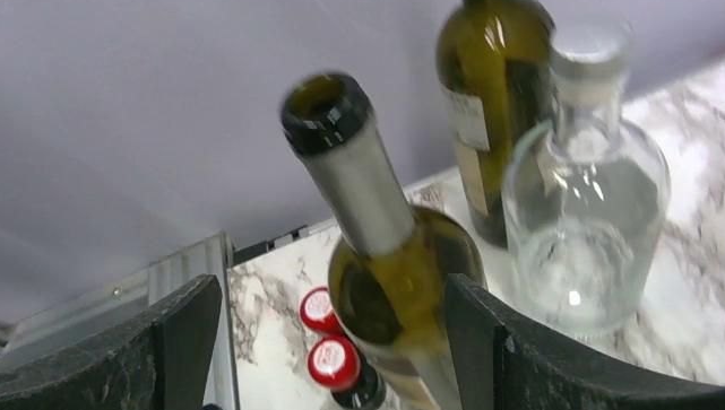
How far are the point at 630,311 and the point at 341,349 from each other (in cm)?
20.9

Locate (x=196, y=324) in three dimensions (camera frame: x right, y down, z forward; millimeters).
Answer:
(-43, 31, 123)

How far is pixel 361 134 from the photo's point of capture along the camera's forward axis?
15.0 cm

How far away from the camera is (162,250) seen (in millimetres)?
540

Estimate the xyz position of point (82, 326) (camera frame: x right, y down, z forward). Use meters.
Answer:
(-0.308, 0.134, 0.523)

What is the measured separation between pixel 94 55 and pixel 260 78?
127 millimetres

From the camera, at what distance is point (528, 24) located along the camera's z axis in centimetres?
28.0

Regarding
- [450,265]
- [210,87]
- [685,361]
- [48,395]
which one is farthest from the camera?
[210,87]

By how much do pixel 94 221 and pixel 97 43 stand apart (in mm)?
196

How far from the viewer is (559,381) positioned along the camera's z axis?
0.070 metres

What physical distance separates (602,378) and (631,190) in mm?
231

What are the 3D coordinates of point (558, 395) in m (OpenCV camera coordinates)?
(0.027, 0.027, 0.068)

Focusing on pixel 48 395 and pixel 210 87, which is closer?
pixel 48 395

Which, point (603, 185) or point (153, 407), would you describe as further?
point (603, 185)

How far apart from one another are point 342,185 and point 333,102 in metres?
0.028

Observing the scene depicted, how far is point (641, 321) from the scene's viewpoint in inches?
14.14

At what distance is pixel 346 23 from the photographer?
0.404 m

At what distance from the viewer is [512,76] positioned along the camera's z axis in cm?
28.9

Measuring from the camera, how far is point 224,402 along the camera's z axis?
0.417 metres

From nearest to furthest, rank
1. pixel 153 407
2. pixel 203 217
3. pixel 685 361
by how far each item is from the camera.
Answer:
1. pixel 153 407
2. pixel 685 361
3. pixel 203 217

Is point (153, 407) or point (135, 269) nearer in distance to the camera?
point (153, 407)

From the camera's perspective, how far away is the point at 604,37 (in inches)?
8.39

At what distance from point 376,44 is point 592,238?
0.788 feet
